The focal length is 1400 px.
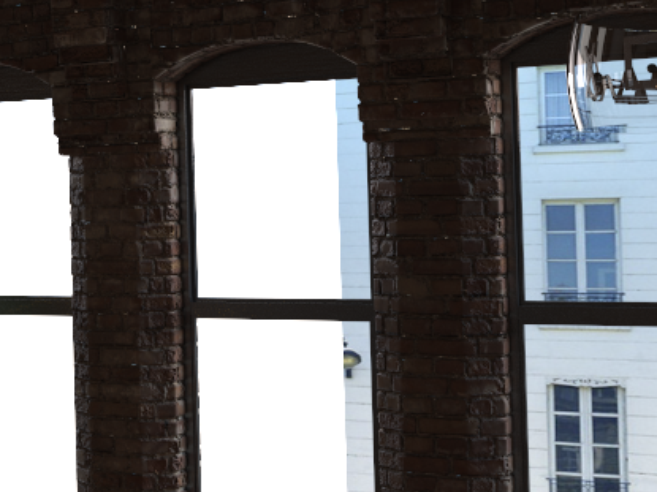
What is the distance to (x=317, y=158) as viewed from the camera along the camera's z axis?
5914 mm

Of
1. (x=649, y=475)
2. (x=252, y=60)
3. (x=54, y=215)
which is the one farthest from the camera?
(x=54, y=215)

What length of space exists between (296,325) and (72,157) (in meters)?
1.29

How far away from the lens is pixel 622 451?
5443 millimetres

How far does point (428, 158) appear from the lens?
5.51 m

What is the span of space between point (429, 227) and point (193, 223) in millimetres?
1173

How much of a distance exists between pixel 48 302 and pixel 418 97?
2.09m

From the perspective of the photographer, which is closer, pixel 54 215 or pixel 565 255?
pixel 565 255

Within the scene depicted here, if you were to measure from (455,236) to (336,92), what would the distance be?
0.85 metres

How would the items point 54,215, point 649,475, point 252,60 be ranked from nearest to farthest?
1. point 649,475
2. point 252,60
3. point 54,215

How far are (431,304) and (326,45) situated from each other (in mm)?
1114

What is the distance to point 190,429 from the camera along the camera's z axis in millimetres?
6173

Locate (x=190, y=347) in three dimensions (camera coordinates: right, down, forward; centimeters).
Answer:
(-61, 44, 615)

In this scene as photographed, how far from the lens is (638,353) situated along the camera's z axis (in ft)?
17.7

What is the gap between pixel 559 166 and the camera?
5.51m

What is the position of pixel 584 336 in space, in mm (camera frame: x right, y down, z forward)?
(978, 342, 5477)

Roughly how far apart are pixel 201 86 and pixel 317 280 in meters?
1.00

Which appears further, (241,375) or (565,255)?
(241,375)

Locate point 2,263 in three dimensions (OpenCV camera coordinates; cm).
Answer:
(-155, 8, 659)

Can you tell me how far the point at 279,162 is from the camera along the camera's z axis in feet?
19.6

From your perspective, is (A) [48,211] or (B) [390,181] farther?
(A) [48,211]

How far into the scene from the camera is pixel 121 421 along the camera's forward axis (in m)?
6.13

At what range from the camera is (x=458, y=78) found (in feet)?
17.8
